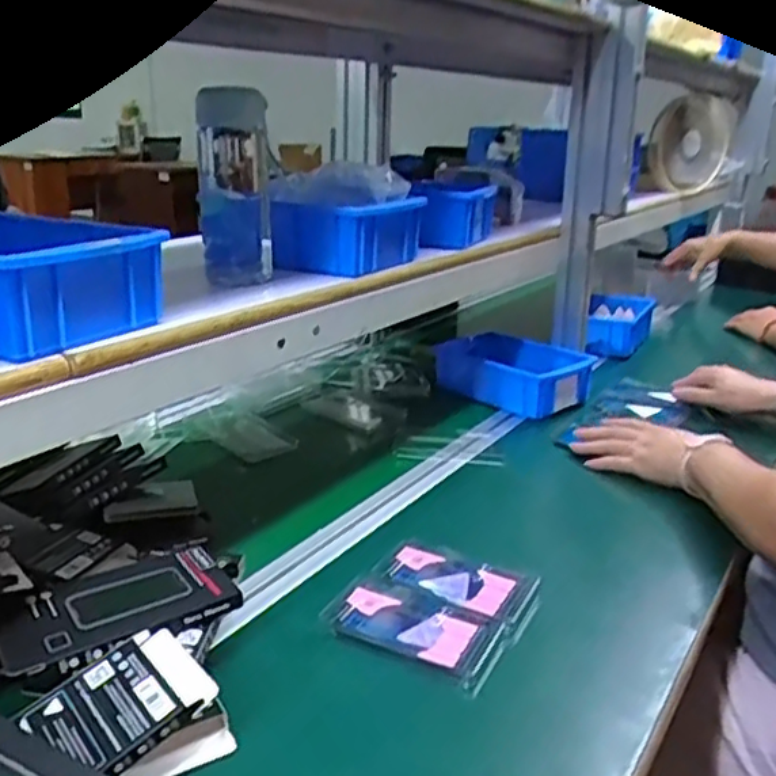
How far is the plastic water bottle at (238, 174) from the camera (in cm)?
68.0
